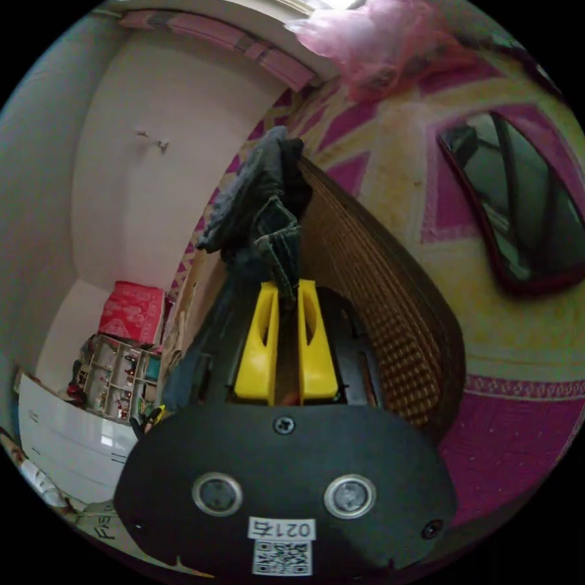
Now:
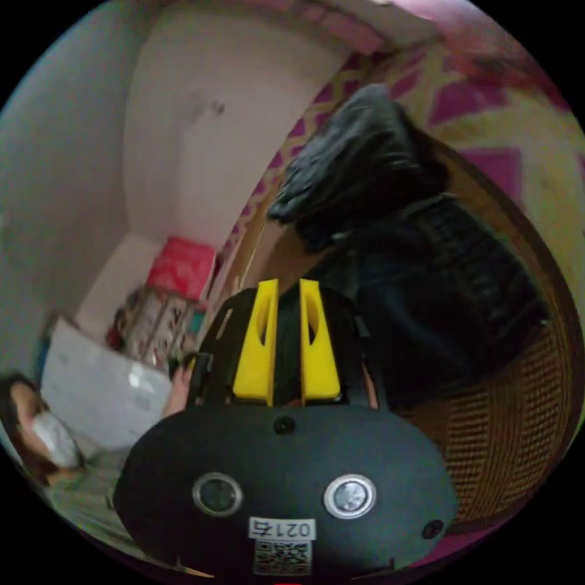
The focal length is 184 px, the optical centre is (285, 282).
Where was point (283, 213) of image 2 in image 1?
[206, 242]
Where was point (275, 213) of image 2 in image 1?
[200, 244]
